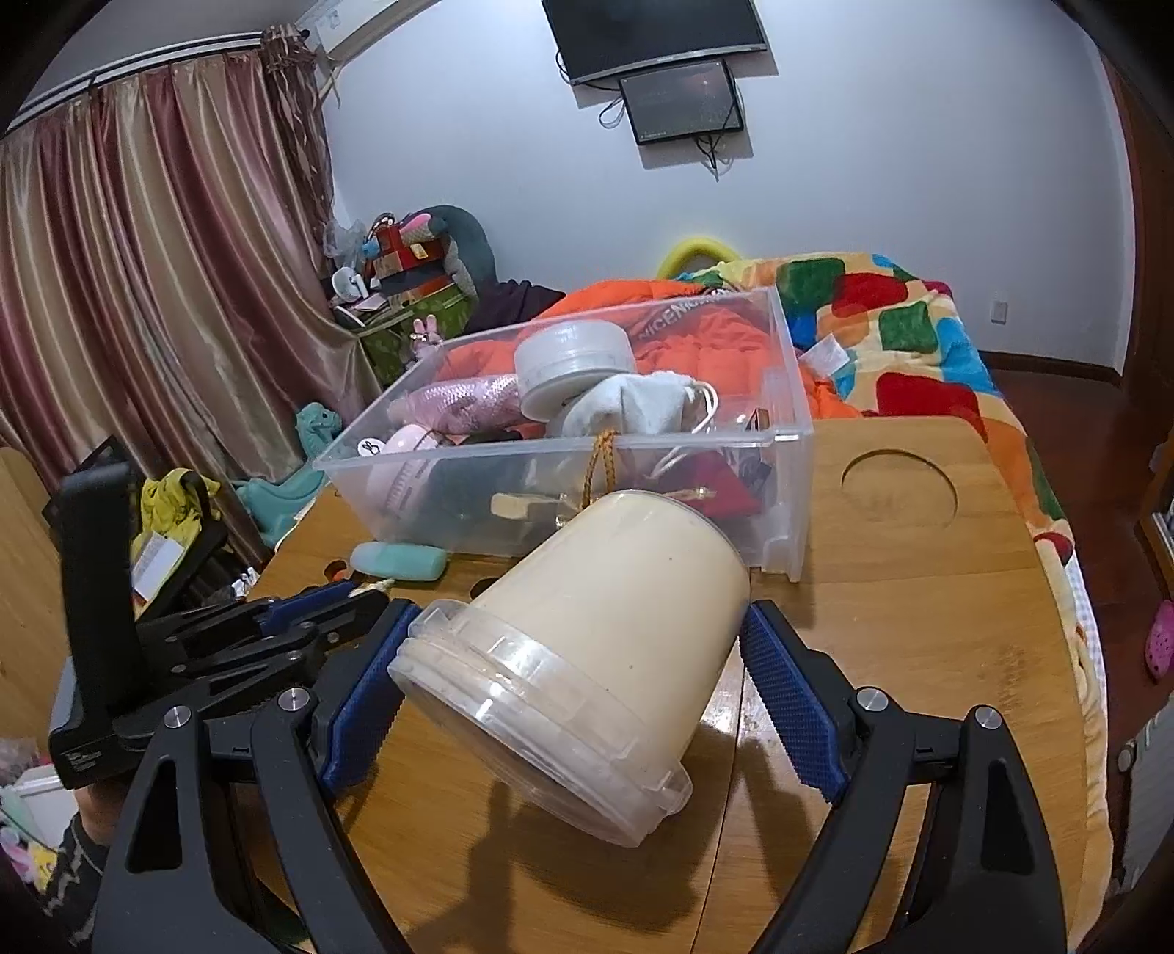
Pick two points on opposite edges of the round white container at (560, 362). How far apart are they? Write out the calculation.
Real span ~ 6.1 cm
Opposite edges: (518, 390), (623, 330)
Apparent span = sqrt((623 - 518)**2 + (390 - 330)**2) = 121 px
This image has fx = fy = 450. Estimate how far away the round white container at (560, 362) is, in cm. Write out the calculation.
Depth = focal length * real span / apparent span = 450 * 6.1 / 121 = 22.7 cm
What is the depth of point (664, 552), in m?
0.10
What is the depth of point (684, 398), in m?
0.21
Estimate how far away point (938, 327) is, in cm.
49.2
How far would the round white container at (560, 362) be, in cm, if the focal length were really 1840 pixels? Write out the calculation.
Depth = focal length * real span / apparent span = 1840 * 6.1 / 121 = 92.8 cm
